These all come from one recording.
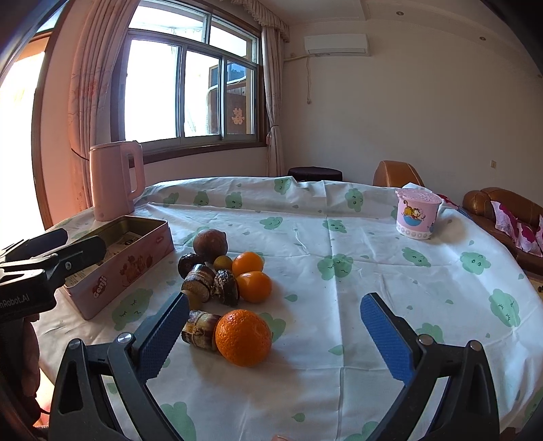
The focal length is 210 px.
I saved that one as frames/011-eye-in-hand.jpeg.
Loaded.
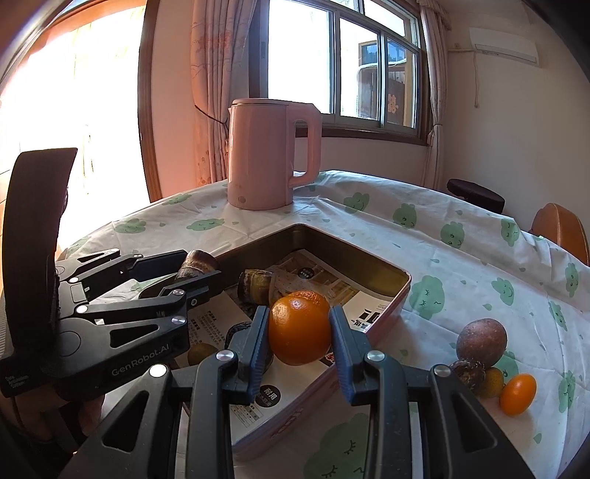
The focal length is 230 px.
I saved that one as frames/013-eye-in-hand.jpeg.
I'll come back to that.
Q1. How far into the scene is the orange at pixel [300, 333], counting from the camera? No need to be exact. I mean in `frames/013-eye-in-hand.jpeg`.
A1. 10 centimeters.

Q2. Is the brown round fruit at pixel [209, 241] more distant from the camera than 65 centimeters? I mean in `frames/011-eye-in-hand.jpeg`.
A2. no

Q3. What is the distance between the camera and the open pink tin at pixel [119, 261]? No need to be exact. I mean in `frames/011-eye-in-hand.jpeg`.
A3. Somewhere near 21 centimeters.

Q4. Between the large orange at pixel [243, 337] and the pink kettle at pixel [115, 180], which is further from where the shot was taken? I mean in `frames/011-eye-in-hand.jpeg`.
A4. The pink kettle, I'd say.

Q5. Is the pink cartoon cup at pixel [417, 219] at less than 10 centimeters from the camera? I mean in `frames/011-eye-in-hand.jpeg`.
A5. no

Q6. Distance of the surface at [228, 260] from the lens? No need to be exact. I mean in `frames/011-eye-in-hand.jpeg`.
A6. It's about 26 centimeters away.

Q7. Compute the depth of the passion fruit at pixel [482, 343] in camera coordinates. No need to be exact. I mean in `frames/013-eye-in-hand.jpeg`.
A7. It's roughly 12 centimeters from the lens.

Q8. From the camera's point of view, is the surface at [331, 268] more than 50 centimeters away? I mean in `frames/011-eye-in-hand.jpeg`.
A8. no

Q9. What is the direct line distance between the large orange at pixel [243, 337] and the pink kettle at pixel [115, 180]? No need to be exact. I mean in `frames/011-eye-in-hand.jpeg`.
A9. Looks like 55 centimeters.

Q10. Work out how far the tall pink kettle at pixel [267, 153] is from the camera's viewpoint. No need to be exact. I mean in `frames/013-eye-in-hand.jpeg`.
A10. 38 centimeters, roughly.

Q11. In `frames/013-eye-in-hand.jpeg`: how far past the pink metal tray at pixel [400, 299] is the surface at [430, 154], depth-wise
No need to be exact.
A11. 164 centimeters farther.

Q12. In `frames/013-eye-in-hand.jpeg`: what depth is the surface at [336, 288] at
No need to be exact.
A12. Estimated at 24 centimeters.

